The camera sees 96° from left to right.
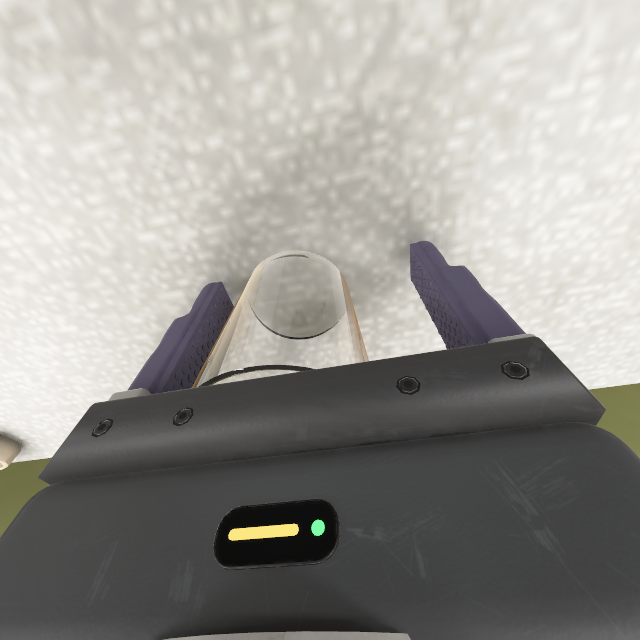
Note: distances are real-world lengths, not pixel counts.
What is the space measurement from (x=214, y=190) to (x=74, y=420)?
0.806 feet

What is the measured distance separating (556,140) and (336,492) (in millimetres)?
165

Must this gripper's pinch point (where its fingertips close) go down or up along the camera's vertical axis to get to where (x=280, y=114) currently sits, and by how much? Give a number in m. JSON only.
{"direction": "up", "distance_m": 0.063}

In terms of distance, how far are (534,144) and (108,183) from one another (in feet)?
0.632

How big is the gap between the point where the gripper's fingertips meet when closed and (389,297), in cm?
4.9

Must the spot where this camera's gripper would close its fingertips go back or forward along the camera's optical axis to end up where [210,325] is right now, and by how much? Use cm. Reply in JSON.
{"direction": "back", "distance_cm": 2.1}

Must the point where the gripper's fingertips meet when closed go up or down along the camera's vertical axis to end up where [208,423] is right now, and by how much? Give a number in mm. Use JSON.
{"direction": "down", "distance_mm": 44}

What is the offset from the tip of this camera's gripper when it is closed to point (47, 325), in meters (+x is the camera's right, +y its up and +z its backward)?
(-0.173, -0.025, -0.033)

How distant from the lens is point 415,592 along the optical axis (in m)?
0.035

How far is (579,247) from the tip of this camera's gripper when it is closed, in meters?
0.142

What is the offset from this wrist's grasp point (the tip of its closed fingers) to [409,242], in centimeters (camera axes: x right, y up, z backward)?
(4.9, 2.0, 0.0)

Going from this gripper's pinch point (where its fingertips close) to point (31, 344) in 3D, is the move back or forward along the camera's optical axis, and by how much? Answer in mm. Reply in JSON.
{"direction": "forward", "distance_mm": 43}

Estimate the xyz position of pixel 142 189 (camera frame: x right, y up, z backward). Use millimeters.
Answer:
(-84, 62, -135)

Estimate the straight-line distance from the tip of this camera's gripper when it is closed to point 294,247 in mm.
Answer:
21

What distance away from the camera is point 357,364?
0.219ft

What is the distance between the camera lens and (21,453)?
0.917ft

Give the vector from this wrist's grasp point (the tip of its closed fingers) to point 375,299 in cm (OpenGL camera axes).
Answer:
(3.6, -0.9, -2.2)

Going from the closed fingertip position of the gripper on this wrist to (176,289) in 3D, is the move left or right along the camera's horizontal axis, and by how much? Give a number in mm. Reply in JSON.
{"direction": "left", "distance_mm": 82}

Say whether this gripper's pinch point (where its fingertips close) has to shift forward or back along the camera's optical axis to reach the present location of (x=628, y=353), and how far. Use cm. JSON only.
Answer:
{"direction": "forward", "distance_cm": 5.0}

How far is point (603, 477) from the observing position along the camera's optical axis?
1.56 inches
